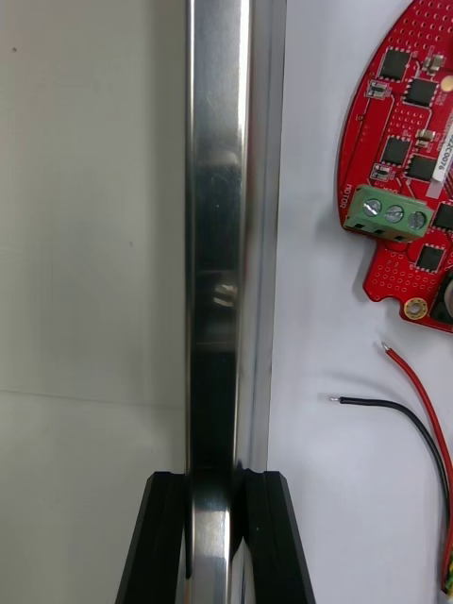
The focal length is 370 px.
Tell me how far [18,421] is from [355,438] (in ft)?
0.337

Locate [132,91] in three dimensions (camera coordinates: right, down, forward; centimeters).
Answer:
(-2.0, -5.0, 8.7)

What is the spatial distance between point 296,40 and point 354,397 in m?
0.094

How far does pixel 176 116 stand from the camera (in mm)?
89

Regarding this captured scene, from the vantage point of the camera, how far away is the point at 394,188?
0.090m

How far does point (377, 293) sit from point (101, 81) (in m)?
0.085

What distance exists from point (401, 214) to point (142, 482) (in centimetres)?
10.7

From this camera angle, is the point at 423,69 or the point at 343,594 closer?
the point at 423,69

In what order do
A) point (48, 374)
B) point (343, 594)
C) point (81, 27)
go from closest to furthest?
1. point (81, 27)
2. point (48, 374)
3. point (343, 594)

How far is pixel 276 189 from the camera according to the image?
0.306ft

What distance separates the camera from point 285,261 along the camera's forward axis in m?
0.098

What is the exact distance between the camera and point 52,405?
0.110 meters

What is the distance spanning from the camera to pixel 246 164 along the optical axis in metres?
0.068

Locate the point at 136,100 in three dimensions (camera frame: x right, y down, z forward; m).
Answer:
(-0.019, -0.048, 0.088)

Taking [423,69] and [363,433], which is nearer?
[423,69]

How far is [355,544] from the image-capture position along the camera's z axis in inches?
4.95

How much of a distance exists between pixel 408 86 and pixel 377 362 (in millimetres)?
70

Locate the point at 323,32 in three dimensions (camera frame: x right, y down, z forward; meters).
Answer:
(0.024, -0.061, 0.083)

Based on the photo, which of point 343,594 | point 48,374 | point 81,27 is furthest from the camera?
point 343,594

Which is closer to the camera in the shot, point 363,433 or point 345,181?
point 345,181

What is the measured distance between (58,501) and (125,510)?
22 mm

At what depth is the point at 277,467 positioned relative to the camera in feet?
0.381

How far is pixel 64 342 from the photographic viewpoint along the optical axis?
105mm
